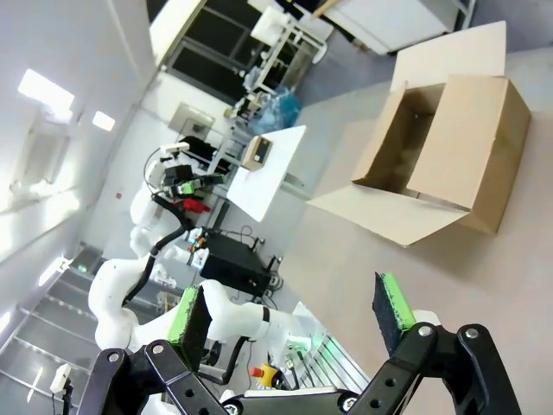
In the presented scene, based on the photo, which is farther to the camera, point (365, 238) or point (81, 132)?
point (81, 132)

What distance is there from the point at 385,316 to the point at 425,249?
0.523 m

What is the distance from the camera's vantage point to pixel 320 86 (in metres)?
4.298

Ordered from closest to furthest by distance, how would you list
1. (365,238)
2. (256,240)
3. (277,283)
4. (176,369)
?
(176,369) → (365,238) → (277,283) → (256,240)

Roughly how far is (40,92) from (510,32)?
146.53 inches

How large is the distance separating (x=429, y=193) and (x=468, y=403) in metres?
0.434

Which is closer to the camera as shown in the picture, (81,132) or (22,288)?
(22,288)

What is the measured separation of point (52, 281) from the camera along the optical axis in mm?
3607

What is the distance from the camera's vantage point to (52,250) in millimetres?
3461

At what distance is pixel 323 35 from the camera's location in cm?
440.2

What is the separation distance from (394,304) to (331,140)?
331.7cm

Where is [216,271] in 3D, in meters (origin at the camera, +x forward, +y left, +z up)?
(2.832, 0.545, -0.526)

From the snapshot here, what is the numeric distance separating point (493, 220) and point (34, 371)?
3.587m

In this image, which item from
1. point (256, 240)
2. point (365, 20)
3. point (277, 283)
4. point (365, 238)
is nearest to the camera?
point (365, 238)

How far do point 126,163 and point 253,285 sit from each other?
3.717 meters

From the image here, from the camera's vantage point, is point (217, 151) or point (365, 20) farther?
point (217, 151)

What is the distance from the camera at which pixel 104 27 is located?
274.6 centimetres

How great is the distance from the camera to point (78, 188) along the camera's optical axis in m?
3.890

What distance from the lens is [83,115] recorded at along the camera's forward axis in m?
3.248

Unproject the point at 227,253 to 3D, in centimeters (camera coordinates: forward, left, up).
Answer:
(307.2, 47.4, -39.4)

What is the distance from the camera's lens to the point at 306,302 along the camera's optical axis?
0.875 m

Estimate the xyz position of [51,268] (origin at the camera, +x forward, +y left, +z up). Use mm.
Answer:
(3515, 3083, -750)

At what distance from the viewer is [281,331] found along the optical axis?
94.0 centimetres
